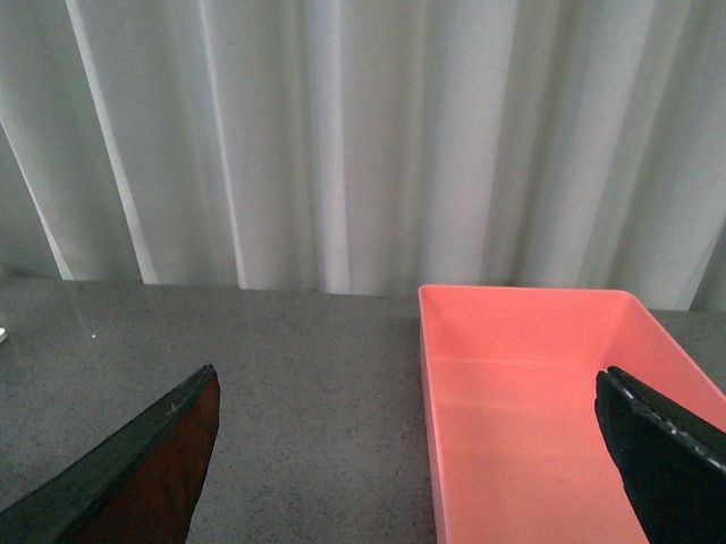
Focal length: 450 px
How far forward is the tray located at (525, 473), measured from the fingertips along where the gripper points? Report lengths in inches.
around 7.6 in
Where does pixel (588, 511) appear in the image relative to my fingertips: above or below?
below
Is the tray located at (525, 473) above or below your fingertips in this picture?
below
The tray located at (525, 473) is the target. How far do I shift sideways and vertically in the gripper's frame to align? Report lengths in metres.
right: 0.141 m; down: 0.294 m
